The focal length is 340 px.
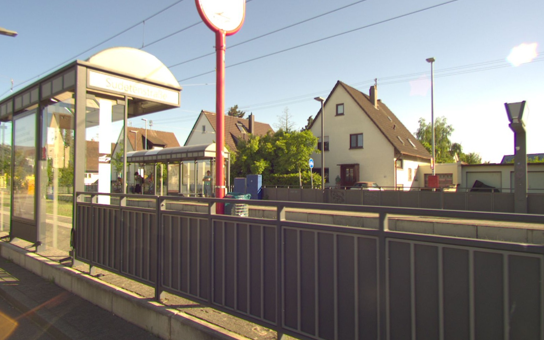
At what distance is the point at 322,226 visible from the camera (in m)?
10.4

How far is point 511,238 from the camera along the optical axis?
870 cm

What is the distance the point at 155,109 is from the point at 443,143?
2352 inches

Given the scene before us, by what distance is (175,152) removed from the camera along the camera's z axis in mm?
18597

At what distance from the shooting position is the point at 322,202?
14.8 metres

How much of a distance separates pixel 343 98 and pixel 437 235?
73.1 ft

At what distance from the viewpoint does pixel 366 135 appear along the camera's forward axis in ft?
95.2

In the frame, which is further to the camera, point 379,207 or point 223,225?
point 379,207

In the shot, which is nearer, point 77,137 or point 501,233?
point 77,137

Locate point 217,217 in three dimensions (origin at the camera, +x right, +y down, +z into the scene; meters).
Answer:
(-2.10, 1.77, 13.15)

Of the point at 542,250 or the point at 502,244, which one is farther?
the point at 502,244

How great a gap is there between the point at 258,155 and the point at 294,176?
3980 mm

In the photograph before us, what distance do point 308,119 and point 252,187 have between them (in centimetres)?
4958

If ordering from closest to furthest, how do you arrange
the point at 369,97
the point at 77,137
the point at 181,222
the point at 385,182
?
1. the point at 77,137
2. the point at 181,222
3. the point at 385,182
4. the point at 369,97

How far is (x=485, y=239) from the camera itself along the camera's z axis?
898cm

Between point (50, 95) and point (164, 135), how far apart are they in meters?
55.8

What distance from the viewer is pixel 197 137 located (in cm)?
4189

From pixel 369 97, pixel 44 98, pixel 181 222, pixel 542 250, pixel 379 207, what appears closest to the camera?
pixel 44 98

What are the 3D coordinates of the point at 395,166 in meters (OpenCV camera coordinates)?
(9.61, -0.24, 27.70)

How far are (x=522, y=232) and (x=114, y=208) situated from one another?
53.2ft

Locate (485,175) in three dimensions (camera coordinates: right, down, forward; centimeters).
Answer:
(1624, 42, 2742)

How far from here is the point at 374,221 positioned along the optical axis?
35.1 feet

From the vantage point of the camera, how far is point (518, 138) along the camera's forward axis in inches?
427
